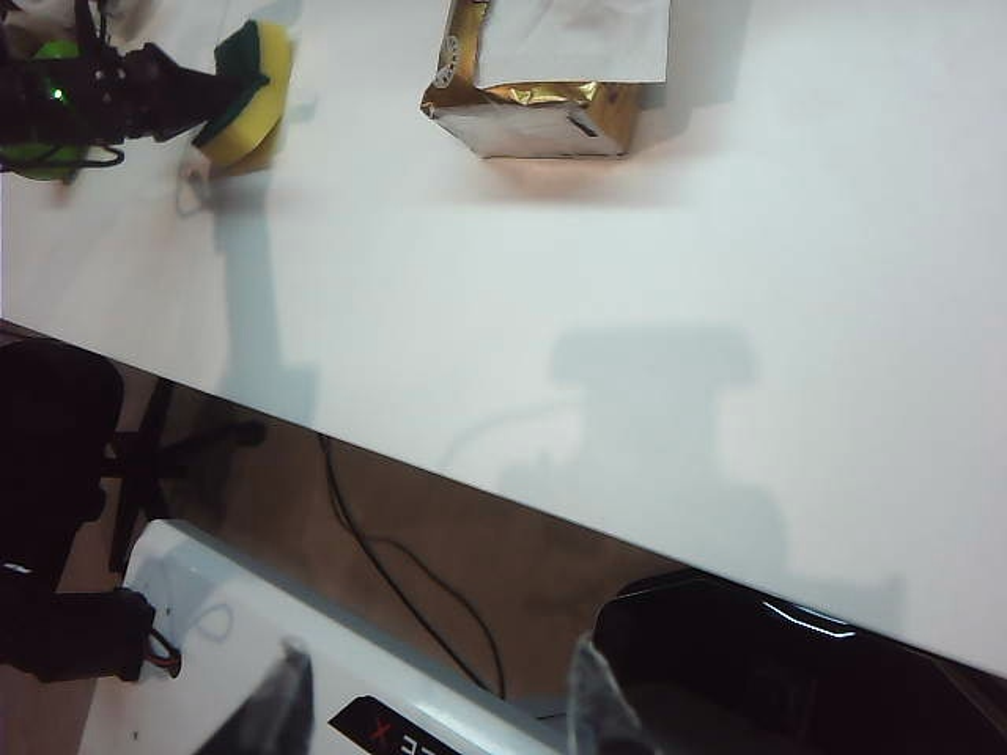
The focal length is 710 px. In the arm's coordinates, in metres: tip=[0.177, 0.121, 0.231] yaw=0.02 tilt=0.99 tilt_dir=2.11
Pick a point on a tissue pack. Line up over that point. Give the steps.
Tissue pack: at (523, 118)
Going straight down, the gripper lands at: (850, 606)
Gap right in the picture: about -0.110 m
Gap up in the picture: about 0.214 m
Picture right, in the arm's axes = (cos(yaw), sin(yaw)) = (cos(0.02), sin(0.02)) = (1.000, 0.020)
Picture up, in the arm's axes = (-sin(yaw), cos(yaw)) = (-0.020, 1.000)
Move = gap right * picture right + gap up * picture up = -0.110 * (1.000, 0.020) + 0.214 * (-0.020, 1.000) = (-0.114, 0.212) m
Goal = tip + move = (0.177, 0.121) + (-0.114, 0.212) = (0.063, 0.333) m
Length of the move = sqrt((-0.114)^2 + 0.212^2) = 0.241 m
Lined up before moving (within 0.02 m)? 0.241 >= 0.02, so no
